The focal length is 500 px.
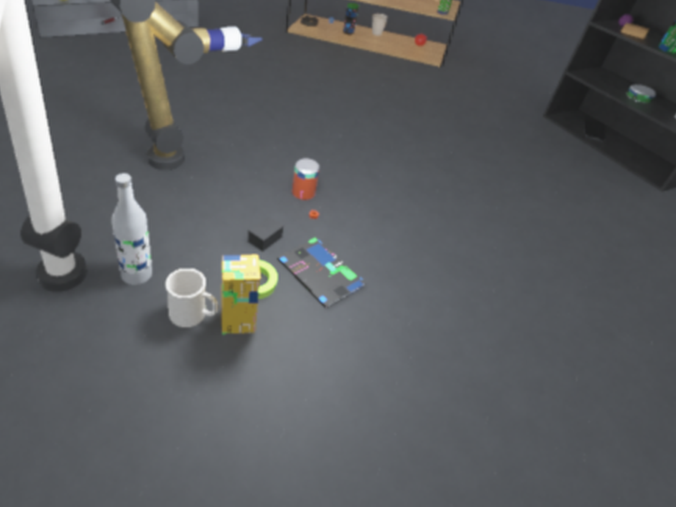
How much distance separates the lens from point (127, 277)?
3.858ft

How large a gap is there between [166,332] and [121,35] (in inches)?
70.12

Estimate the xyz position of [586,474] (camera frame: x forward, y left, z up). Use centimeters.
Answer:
(107.4, -47.7, -42.9)

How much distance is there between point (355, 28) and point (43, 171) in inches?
85.15

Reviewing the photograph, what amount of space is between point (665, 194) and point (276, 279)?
148.6 centimetres

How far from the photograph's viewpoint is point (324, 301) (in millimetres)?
1249

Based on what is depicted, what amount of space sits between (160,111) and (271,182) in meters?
0.41

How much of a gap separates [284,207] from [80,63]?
1241mm

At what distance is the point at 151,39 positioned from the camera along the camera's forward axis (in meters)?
1.25

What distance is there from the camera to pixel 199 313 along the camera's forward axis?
3.701ft

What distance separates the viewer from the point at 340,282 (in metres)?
1.30

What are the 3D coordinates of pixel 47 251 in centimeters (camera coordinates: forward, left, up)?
(104.7, 65.0, 0.2)

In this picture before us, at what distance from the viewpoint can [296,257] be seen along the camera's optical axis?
1340 mm

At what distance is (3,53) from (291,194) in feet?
2.96

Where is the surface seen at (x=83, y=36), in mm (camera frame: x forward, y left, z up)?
(2150, 1201, 1020)

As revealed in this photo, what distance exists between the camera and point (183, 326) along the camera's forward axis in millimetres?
1132

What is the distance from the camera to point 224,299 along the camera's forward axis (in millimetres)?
1057

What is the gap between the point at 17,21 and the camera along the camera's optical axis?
0.75m
